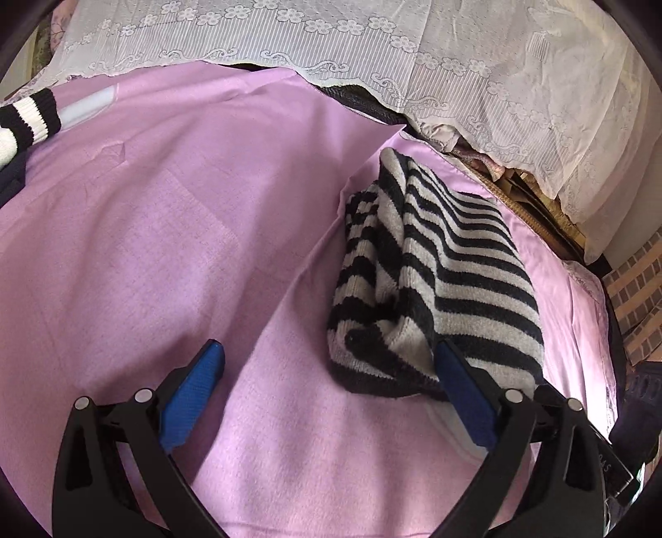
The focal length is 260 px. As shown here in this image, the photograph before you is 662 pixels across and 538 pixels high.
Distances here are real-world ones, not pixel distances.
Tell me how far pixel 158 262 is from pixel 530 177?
71.3 cm

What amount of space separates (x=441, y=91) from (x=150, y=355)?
59.5 cm

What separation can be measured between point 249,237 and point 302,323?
0.07 meters

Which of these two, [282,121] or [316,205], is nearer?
[316,205]

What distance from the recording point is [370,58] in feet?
1.21

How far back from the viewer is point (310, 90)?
0.36 m

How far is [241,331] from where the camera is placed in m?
0.12

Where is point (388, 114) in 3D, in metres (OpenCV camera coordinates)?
(0.129, -0.339, 0.462)

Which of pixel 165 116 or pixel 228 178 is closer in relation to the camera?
pixel 228 178

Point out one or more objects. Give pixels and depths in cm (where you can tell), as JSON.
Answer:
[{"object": "pink sheet", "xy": [186, 215], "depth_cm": 13.6}, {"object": "black-and-white striped knit garment", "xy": [439, 273]}, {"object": "white lace cover", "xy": [372, 54]}]

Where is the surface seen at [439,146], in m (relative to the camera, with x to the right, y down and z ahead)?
(0.247, -0.279, 0.480)

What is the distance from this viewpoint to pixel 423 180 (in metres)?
0.20

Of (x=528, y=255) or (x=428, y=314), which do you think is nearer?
(x=428, y=314)

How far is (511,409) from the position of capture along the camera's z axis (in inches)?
2.17

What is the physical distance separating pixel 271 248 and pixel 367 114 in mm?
451

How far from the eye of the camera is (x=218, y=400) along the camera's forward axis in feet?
0.30

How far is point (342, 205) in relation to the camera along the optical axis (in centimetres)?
21.6

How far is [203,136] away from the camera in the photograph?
0.19 meters
